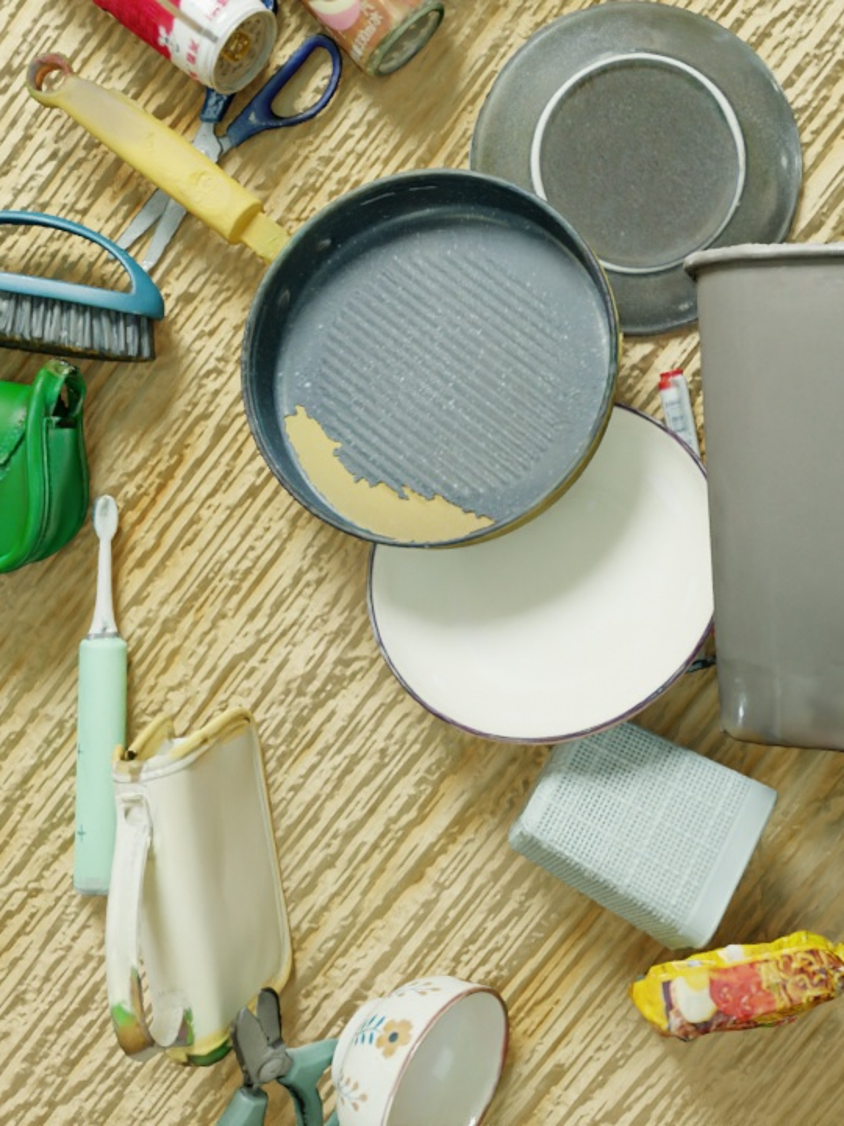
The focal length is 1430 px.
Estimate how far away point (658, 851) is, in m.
0.712
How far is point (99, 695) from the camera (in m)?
0.781
